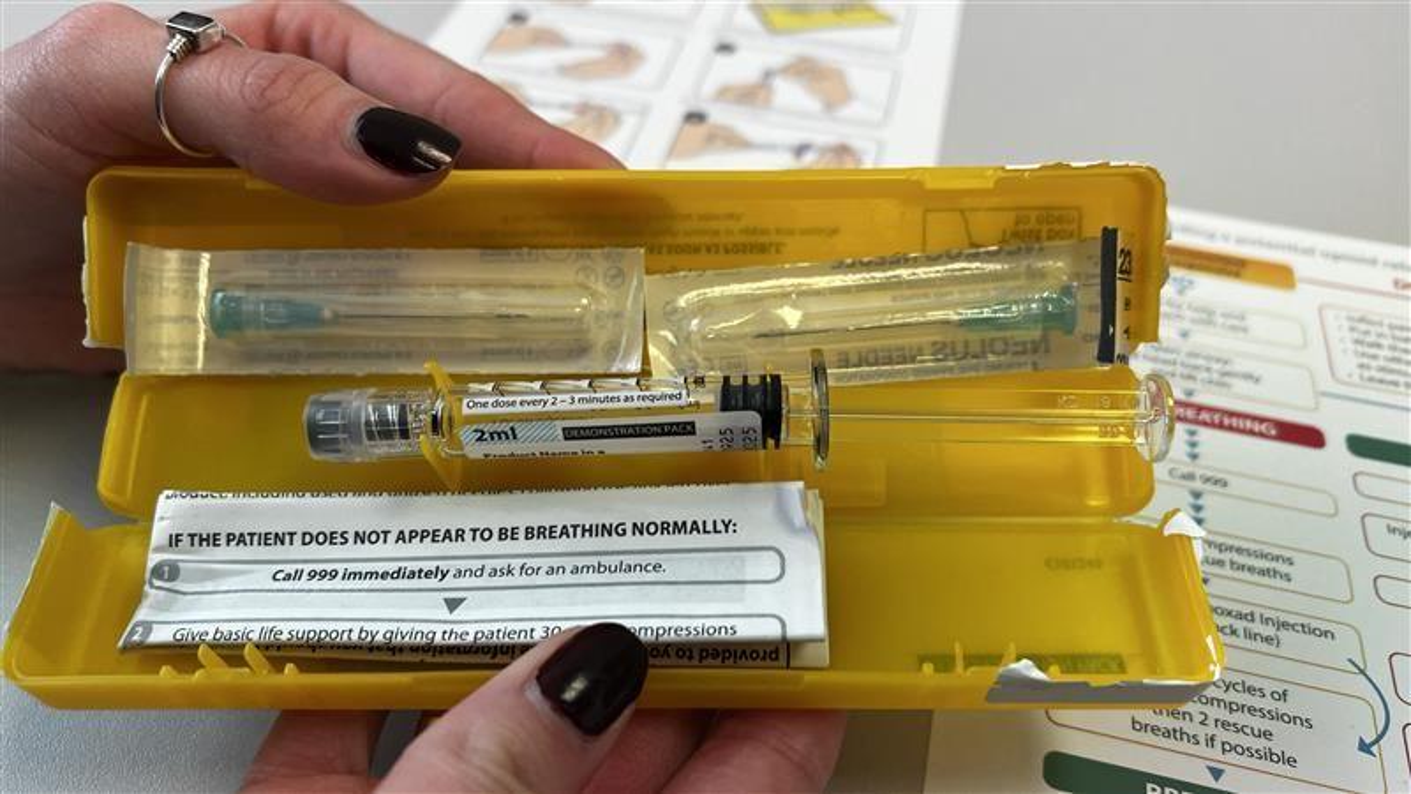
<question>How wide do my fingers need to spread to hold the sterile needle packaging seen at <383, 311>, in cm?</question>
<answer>1.8</answer>
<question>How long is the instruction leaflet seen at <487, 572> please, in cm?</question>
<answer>9.2</answer>
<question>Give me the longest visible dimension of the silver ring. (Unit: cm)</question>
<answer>2.0</answer>
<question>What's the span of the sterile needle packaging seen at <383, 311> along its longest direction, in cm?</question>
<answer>7.7</answer>
